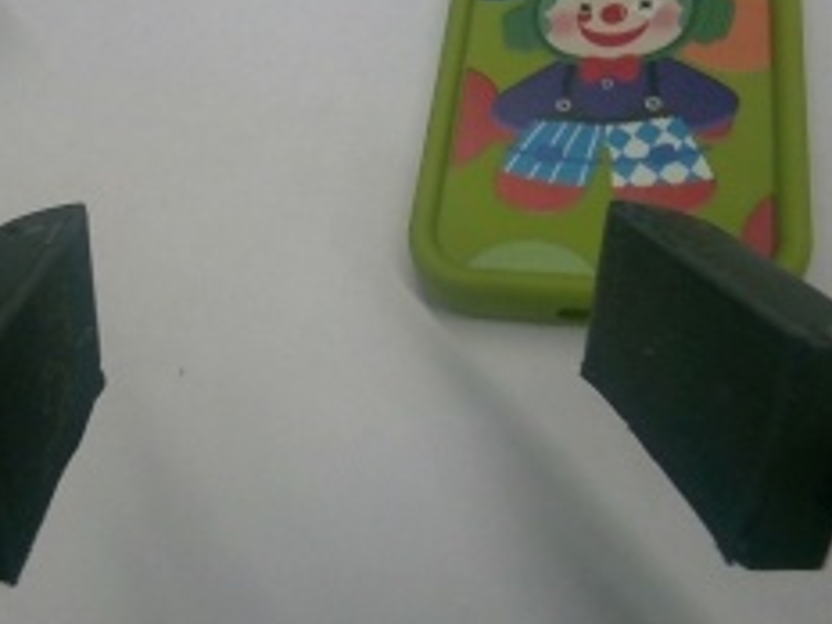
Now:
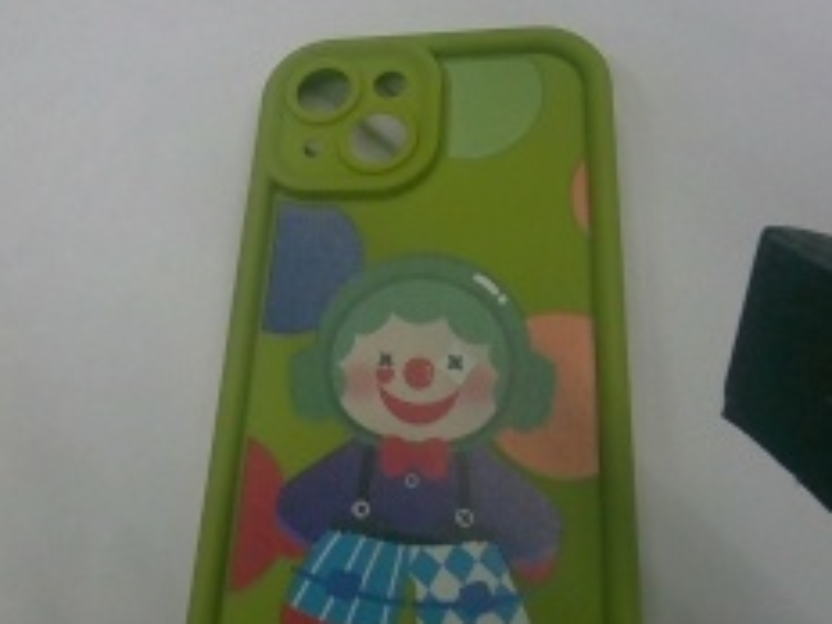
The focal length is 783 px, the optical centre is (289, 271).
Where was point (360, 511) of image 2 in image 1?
[563, 106]
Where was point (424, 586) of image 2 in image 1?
[618, 150]
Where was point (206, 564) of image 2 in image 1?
[432, 151]
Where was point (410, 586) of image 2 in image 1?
[606, 151]
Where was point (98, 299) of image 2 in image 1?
[331, 9]
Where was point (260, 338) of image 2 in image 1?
[476, 4]
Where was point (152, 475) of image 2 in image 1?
[378, 120]
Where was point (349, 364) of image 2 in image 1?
[553, 13]
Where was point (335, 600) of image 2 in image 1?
[541, 164]
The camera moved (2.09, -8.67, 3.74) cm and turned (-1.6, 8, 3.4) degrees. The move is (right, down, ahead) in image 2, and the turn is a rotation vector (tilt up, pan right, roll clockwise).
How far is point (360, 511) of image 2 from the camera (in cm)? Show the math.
Match in image 1: (563, 106)
Lens distortion: small
Corrected for the turn = (563, 106) rotated by (1.6, -8, -3.4) degrees = (436, 77)
Parallax in y = 77 - 511 = -434 px
Pixels from centre = 77 - 271 = -194 px
Depth = (focal length * move down - pixels from centre * move ahead) / parallax = (783 * (-8.67) - (-194) * 3.74) / (-434) = (-6788.61 - (-725.56)) / (-434) = -6063.05 / (-434) = 14.0 cm
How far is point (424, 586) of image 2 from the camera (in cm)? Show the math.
Match in image 1: (618, 150)
Lens distortion: small
Corrected for the turn = (618, 150) rotated by (1.6, -8, -3.4) degrees = (489, 118)
Parallax in y = 118 - 586 = -468 px
Pixels from centre = 118 - 271 = -153 px
Depth = (focal length * move down - pixels from centre * move ahead) / parallax = (783 * (-8.67) - (-153) * 3.74) / (-468) = (-6788.61 - (-572.22)) / (-468) = -6216.39 / (-468) = 13.3 cm
